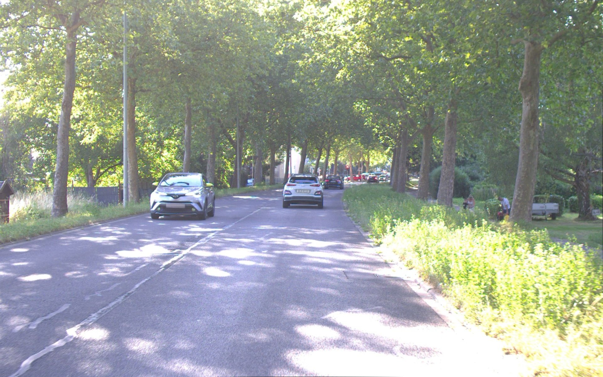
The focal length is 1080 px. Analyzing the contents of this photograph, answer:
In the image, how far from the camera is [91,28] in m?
38.4

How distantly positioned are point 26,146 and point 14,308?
6914 centimetres

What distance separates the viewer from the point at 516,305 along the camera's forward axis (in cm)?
1007

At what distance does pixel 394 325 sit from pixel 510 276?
4.25 feet

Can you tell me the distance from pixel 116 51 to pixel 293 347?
35.7 metres

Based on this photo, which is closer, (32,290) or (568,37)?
(32,290)

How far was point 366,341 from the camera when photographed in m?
10.0

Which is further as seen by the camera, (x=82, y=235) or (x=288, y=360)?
(x=82, y=235)

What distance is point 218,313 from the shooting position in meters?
11.6

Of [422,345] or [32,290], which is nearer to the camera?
[422,345]

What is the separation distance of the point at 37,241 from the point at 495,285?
13.6 metres

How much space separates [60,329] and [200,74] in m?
37.4

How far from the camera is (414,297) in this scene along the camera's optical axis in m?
13.5

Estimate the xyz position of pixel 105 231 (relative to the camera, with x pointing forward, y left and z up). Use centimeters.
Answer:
(2668, 481, -115)

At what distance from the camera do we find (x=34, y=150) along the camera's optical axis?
78.9 metres

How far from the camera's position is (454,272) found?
46.0 ft

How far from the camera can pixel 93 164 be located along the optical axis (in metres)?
78.2

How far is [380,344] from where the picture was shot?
9759 millimetres

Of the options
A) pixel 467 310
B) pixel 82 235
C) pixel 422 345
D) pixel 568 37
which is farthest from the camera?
pixel 568 37

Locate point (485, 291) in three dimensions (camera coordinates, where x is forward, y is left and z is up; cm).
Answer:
(1130, -195, -111)

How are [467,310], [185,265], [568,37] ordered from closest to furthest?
[467,310], [185,265], [568,37]

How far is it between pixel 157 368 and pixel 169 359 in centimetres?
42

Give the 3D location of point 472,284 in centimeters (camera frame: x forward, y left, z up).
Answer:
(1203, -193, -111)
